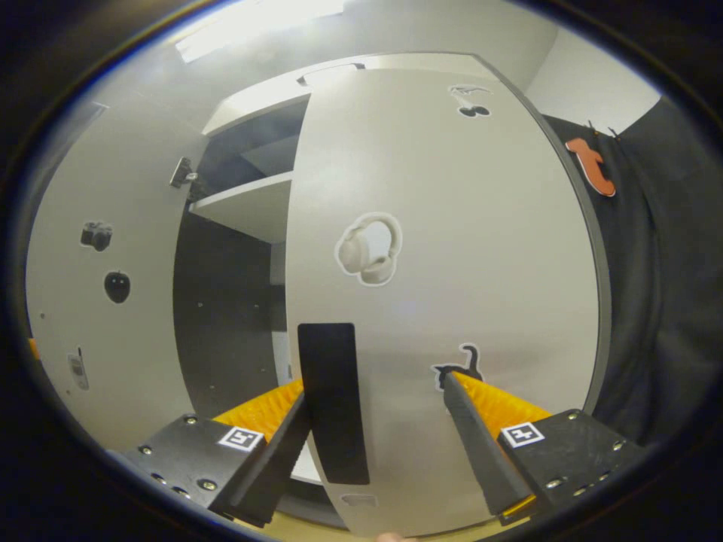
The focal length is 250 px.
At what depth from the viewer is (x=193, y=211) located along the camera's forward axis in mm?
304

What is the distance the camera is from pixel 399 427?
5.33 inches

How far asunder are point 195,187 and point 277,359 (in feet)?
1.441

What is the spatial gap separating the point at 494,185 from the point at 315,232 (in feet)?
0.473

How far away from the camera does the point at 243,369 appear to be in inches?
15.39

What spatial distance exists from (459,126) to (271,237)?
43.3 cm

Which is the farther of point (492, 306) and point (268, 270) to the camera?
point (268, 270)

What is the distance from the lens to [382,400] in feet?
0.465

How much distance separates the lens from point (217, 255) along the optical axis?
0.366m

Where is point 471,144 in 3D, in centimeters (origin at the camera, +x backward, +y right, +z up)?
(-16.6, 9.3, 12.6)

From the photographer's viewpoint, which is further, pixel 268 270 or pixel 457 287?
pixel 268 270

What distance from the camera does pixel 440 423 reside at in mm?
131

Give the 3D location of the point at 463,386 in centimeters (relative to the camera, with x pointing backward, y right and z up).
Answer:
(-11.3, 5.7, -7.5)

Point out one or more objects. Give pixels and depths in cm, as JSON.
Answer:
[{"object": "shelf", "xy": [244, 203], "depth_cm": 31.6}]

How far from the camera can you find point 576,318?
0.124m

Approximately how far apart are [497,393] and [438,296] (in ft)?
0.257

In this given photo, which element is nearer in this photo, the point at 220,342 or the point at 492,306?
the point at 492,306

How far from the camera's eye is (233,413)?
86mm
